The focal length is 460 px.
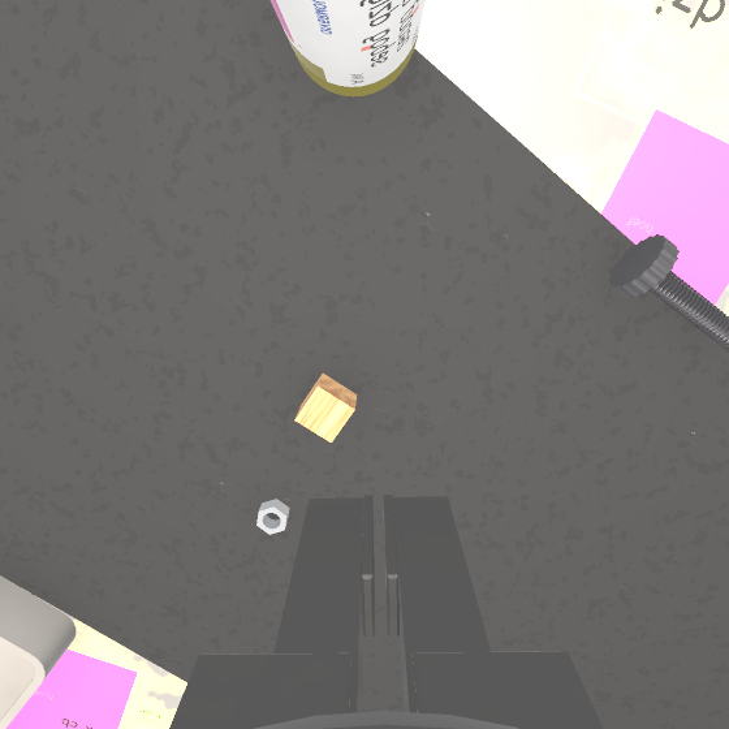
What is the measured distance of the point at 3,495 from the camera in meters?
0.270

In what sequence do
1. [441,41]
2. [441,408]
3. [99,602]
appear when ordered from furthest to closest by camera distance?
[99,602]
[441,408]
[441,41]

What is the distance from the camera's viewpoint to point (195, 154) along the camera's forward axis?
216 mm

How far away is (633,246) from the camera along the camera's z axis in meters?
0.220

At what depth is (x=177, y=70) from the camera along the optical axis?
20.7 centimetres

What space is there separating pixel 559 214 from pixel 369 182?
0.299 ft

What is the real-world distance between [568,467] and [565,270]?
0.355 feet

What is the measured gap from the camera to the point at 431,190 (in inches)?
8.58

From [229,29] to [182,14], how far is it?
0.021 m

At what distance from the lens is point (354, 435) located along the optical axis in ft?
0.832

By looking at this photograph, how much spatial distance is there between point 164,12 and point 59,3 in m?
0.046

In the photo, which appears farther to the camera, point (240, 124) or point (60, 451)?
point (60, 451)

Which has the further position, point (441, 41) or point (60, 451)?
point (60, 451)

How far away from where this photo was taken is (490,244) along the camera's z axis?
224 millimetres

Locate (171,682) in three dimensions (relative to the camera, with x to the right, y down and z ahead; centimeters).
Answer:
(-12.8, 21.1, 30.7)

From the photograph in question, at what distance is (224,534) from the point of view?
0.273m

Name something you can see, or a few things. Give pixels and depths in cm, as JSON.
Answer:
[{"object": "nut", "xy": [272, 523], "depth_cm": 26.6}, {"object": "bolt", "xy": [651, 272], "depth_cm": 19.9}, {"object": "block", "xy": [327, 408], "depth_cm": 22.6}]

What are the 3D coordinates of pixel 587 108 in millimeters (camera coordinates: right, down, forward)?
(100, -114, 207)
